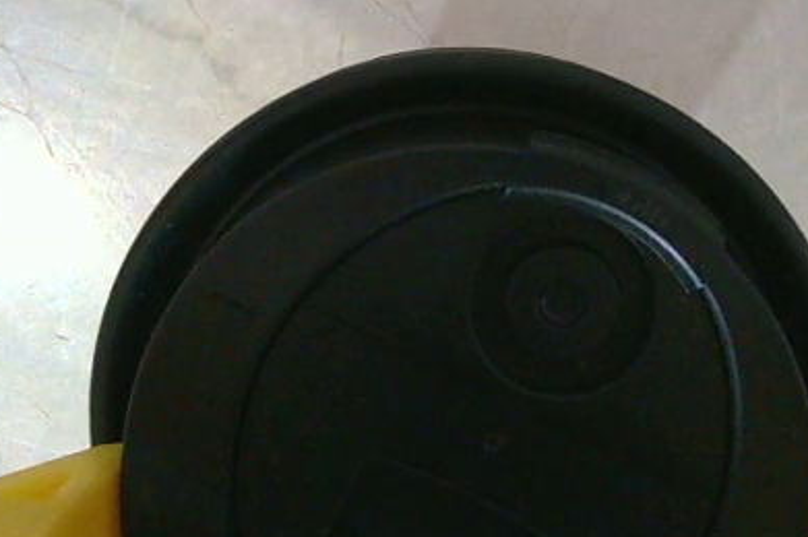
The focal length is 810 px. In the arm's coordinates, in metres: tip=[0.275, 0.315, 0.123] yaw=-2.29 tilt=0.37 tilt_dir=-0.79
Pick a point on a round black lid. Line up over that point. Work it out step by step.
Round black lid: at (465, 366)
Spot straight below the gripper: (468, 488)
Offset right in the image ~ 0.000 m
Offset up in the image ~ 0.018 m
Image right, in the arm's axes = (cos(yaw), sin(yaw)) = (cos(-2.29), sin(-2.29)) = (-0.659, -0.752)
Image up, in the arm's axes = (-sin(yaw), cos(yaw)) = (0.752, -0.659)
Move = offset right * image right + offset up * image up = 0.000 * (-0.659, -0.752) + 0.018 * (0.752, -0.659) = (0.014, -0.012) m
Target = tip + move = (0.275, 0.315) + (0.014, -0.012) = (0.289, 0.303) m
Distance to move = sqrt(0.014**2 + (-0.012)**2) = 0.018 m
Lined up already (within 0.02 m)? 0.018 < 0.02, so yes
